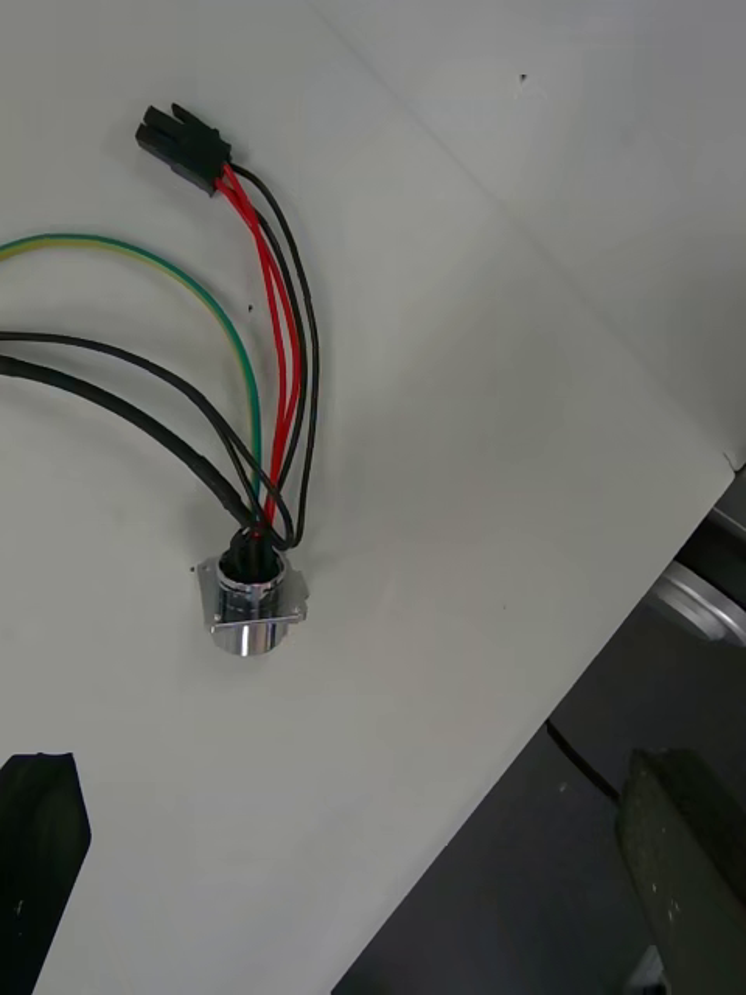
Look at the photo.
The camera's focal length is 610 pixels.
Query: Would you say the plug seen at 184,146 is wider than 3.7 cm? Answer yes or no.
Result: No.
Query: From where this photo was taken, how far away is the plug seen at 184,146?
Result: 6.7 in.
